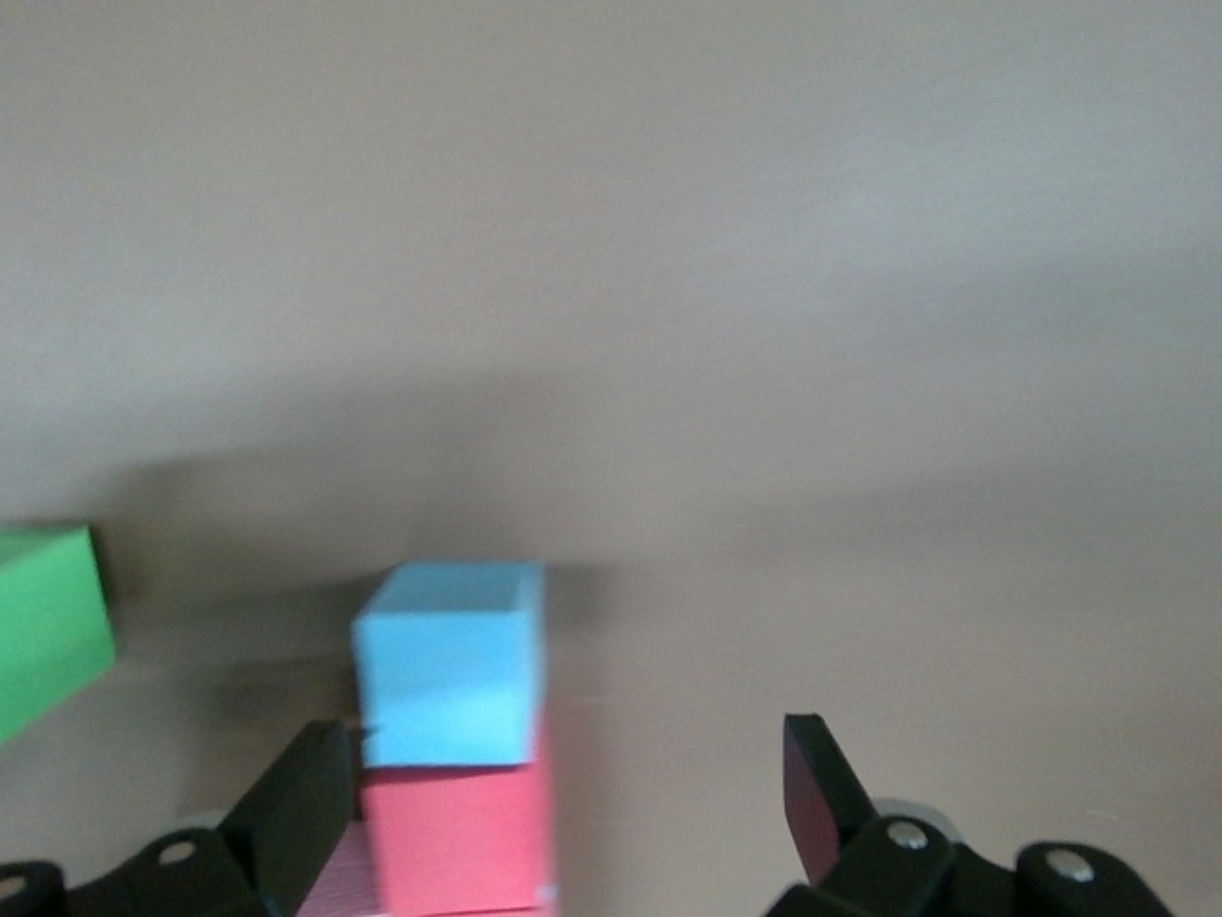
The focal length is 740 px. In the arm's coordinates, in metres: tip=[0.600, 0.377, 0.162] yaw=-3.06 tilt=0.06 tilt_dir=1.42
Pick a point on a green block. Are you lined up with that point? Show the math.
Green block: at (48, 623)
Going straight down, the gripper lands at: (592, 532)
Offset right in the image: about -0.215 m
Offset up in the image: about -0.024 m
Image right, in the arm's axes = (cos(yaw), sin(yaw)) = (cos(-3.06), sin(-3.06)) = (-0.997, -0.082)
Image up, in the arm's axes = (-sin(yaw), cos(yaw)) = (0.082, -0.997)
Move = offset right * image right + offset up * image up = -0.215 * (-0.997, -0.082) + (-0.024) * (0.082, -0.997) = (0.212, 0.042) m
Target = tip + move = (0.600, 0.377) + (0.212, 0.042) = (0.812, 0.419) m
Distance to move = sqrt(0.212^2 + 0.042^2) = 0.216 m
Lined up (within 0.02 m)? 0.216 >= 0.02, so no
